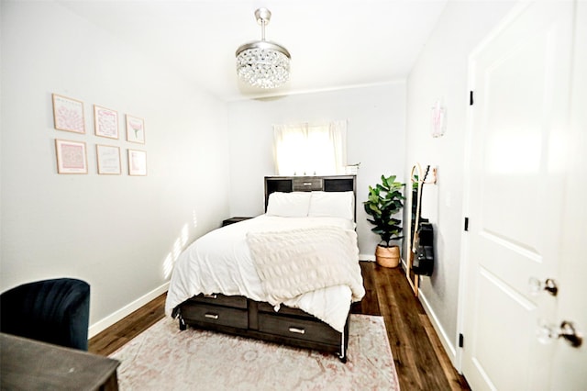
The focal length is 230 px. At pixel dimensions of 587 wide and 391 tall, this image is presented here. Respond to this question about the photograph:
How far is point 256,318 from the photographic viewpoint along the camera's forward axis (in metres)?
1.83

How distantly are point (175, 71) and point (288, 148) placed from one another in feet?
6.29

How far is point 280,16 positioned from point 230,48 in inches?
30.4

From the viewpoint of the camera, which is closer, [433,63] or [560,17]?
[560,17]

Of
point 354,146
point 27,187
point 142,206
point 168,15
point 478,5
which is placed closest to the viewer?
point 478,5

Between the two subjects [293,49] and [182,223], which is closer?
[293,49]

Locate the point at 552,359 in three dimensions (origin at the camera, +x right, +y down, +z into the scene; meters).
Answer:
(0.93, 0.59, 0.82)

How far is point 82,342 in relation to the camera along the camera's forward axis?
0.88 meters

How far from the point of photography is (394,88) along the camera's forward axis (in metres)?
3.56

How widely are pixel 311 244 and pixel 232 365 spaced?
1021 mm

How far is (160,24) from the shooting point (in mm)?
2121

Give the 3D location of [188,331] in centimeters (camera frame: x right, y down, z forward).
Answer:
(-93, 121, 203)

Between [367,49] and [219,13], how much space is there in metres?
1.61

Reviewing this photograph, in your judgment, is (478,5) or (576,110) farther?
(478,5)

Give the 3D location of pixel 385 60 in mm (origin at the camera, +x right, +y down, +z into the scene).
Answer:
(1155, -1695, 2873)

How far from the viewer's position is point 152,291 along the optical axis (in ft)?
8.77

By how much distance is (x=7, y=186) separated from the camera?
5.07 feet

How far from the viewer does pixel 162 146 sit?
282 centimetres

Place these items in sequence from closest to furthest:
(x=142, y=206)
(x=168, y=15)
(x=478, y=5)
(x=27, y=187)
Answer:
(x=478, y=5) → (x=27, y=187) → (x=168, y=15) → (x=142, y=206)

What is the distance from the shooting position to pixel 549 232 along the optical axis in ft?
2.78

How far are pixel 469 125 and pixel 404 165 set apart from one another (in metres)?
2.20

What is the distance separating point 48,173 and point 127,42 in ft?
5.05

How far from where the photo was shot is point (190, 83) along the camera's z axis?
130 inches
